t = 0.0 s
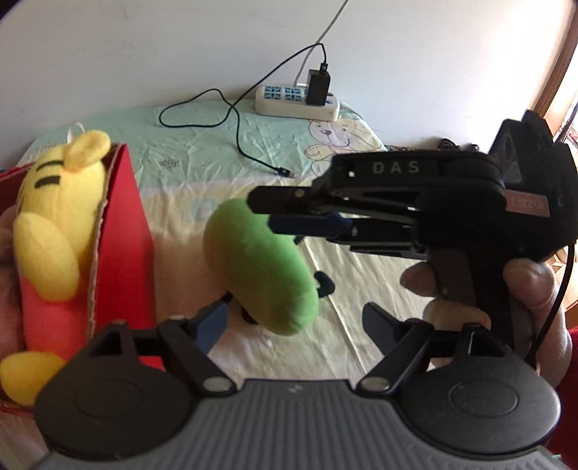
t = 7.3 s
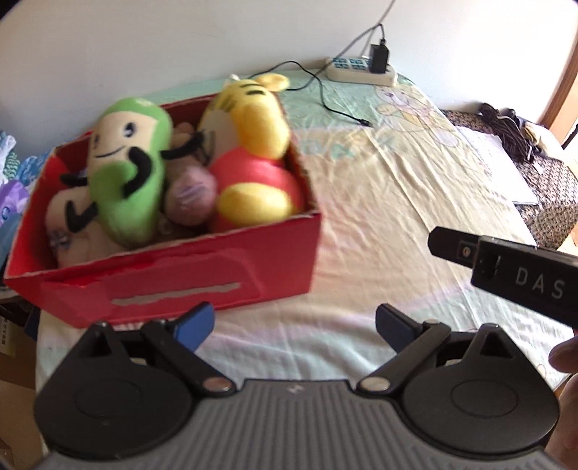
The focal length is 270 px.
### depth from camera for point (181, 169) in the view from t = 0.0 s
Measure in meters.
about 0.341 m

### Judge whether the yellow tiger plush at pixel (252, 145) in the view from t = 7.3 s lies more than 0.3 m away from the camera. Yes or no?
no

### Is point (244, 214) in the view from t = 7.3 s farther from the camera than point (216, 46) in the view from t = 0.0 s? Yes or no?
no

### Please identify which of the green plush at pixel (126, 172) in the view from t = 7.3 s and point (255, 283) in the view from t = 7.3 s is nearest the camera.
the green plush at pixel (126, 172) in the view from t = 7.3 s

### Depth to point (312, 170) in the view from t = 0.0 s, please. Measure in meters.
about 0.383 m

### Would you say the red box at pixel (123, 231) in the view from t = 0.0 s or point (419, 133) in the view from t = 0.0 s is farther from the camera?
point (419, 133) in the view from t = 0.0 s

